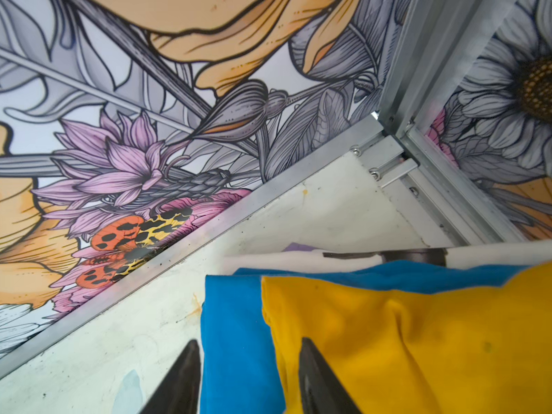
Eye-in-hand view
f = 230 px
Question: Is point (64,196) more remote from the camera than point (513,111)?
A. No
B. Yes
Answer: A. No

Question: I want to know how far point (100,24) is from the camera.
A. 3.5 in
B. 6.9 in
Answer: A. 3.5 in

Question: Is point (359,340) more in the foreground than point (299,204)?
A. No
B. Yes
Answer: B. Yes

